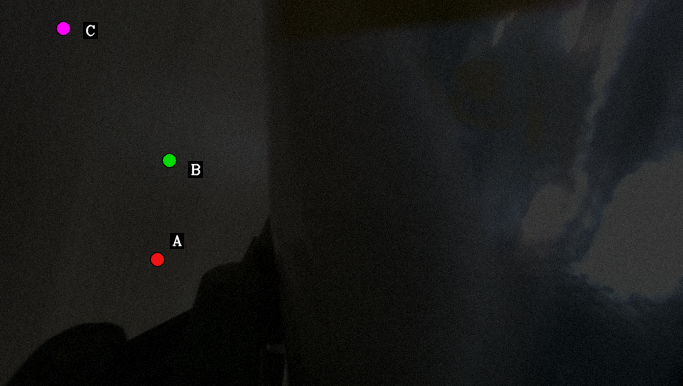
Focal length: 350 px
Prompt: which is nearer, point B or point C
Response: Point C

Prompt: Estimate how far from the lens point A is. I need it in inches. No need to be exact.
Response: Approx. 9 inches

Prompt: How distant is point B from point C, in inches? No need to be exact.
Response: Approx. 3 inches

